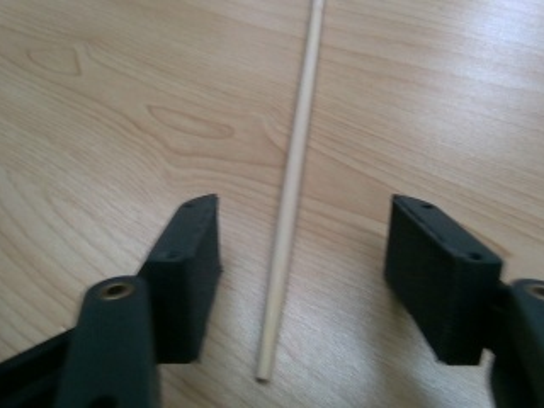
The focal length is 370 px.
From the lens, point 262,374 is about 9.3 centimeters away.
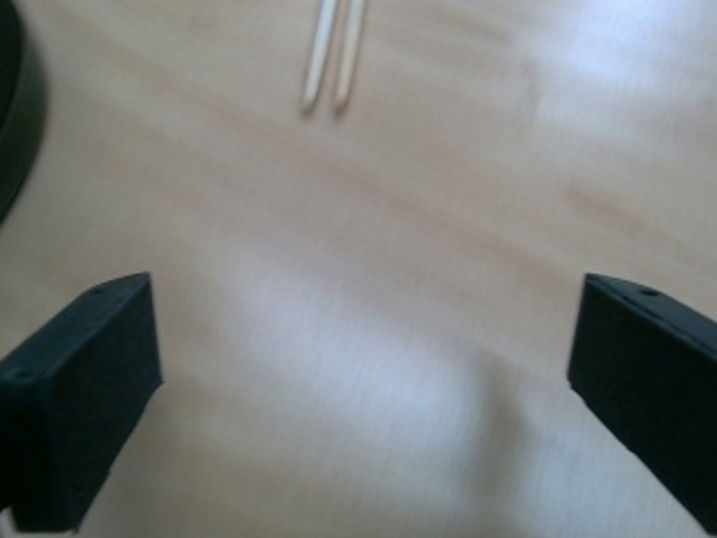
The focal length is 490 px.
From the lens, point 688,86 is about 17.4 centimeters away.
